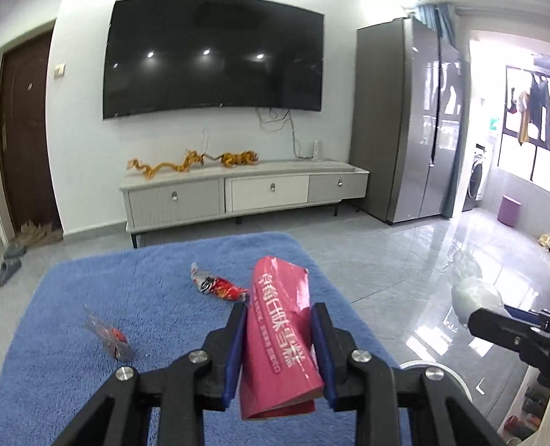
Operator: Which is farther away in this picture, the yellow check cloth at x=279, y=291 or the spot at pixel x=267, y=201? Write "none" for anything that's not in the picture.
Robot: none
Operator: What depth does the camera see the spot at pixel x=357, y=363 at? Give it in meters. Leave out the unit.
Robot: 0.07
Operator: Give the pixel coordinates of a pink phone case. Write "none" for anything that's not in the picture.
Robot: none
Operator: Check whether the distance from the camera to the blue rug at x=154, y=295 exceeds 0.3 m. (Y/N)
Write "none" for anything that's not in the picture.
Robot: Y
